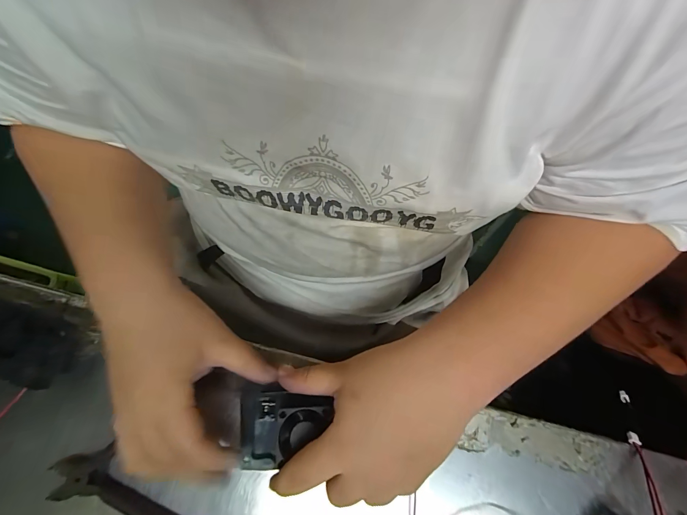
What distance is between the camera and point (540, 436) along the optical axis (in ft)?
0.830

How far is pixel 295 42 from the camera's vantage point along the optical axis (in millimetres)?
146

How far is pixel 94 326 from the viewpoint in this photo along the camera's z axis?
0.948 ft

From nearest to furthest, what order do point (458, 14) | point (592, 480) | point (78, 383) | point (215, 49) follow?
point (458, 14) < point (215, 49) < point (592, 480) < point (78, 383)

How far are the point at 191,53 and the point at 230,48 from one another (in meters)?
0.022

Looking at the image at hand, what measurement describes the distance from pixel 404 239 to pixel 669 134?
163mm

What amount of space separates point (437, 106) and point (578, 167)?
117 millimetres

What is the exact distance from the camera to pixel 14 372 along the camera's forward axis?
255 millimetres

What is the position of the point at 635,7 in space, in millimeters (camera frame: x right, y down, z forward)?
(112, -96, 117)

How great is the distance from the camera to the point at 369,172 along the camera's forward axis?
191mm

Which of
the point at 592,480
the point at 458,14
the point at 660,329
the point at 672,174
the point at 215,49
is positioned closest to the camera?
the point at 458,14

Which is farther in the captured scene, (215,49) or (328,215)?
(328,215)

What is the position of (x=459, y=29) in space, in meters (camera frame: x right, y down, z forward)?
(0.049, -0.097, 0.129)

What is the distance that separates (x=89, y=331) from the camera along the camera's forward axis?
286 millimetres

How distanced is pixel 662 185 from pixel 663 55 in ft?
0.310

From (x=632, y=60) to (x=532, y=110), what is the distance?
0.128 ft

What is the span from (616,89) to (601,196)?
90 mm

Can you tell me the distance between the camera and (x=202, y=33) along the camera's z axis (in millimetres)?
149

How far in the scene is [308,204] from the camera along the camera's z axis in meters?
0.228

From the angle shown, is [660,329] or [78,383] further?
[660,329]

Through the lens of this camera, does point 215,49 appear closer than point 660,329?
Yes

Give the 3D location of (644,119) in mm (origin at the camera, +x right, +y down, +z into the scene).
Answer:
(156, -71, 158)

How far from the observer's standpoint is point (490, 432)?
0.255m
